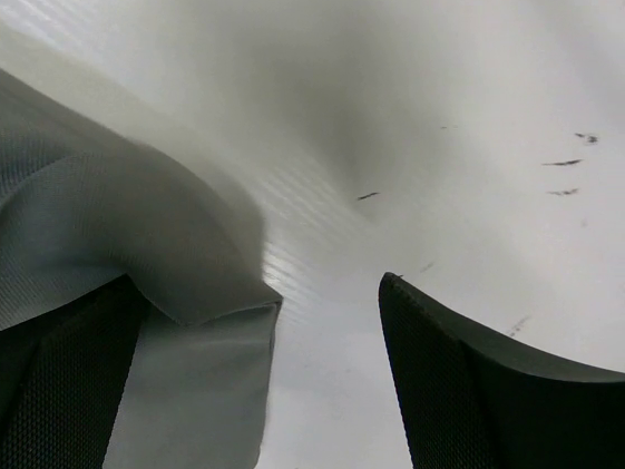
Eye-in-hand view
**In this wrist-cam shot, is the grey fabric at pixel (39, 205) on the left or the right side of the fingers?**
The grey fabric at pixel (39, 205)? left.

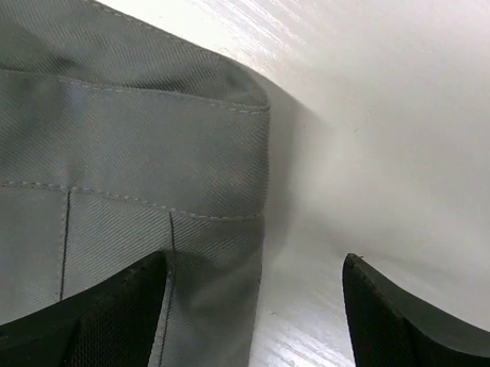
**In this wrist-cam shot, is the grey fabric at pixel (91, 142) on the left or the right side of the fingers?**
The grey fabric at pixel (91, 142)? left.

